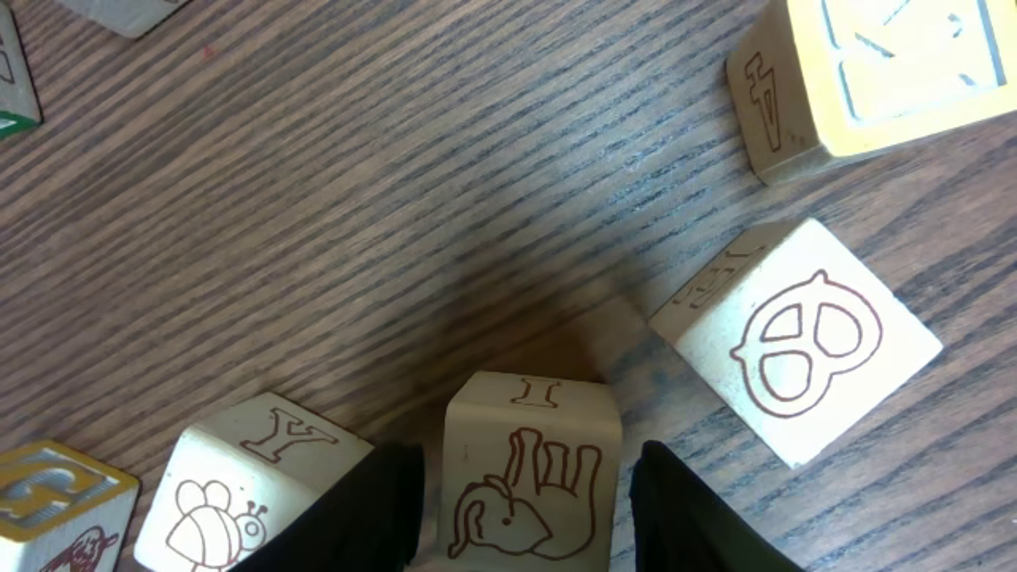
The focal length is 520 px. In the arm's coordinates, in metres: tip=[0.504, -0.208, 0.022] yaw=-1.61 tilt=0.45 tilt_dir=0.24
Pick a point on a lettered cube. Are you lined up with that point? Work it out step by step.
Lettered cube: at (69, 494)
Spot straight below the gripper: (505, 469)
Offset right in the picture ≈ -0.103 m
Offset up in the picture ≈ -0.016 m
Picture right, in the arm's axes = (cos(yaw), sin(yaw)) = (cos(-1.61), sin(-1.61)) = (-0.039, -0.999)
Picture up, in the arm's axes = (-sin(yaw), cos(yaw)) = (0.999, -0.039)
Move = offset right × picture right + offset up × picture up = -0.103 × (-0.039, -0.999) + (-0.016) × (0.999, -0.039) = (-0.012, 0.104) m
New position = tip + move = (0.504, -0.208) + (-0.012, 0.104) = (0.492, -0.104) m
Distance to move = √((-0.012)² + 0.104²) = 0.105 m
Lined up (within 0.02 m)? 0.105 ≥ 0.02, so no
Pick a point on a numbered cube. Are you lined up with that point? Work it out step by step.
Numbered cube: at (863, 73)
Spot straight below the gripper: (505, 469)
Offset right in the picture ≈ 0.055 m
Offset up in the picture ≈ 0.067 m
Picture right, in the arm's axes = (cos(yaw), sin(yaw)) = (cos(-1.61), sin(-1.61)) = (-0.039, -0.999)
Picture up, in the arm's axes = (-sin(yaw), cos(yaw)) = (0.999, -0.039)
Move = offset right × picture right + offset up × picture up = 0.055 × (-0.039, -0.999) + 0.067 × (0.999, -0.039) = (0.065, -0.058) m
New position = tip + move = (0.504, -0.208) + (0.065, -0.058) = (0.569, -0.266) m
Distance to move = √(0.065² + (-0.058)²) = 0.087 m
Lined up (within 0.02 m)? 0.087 ≥ 0.02, so no
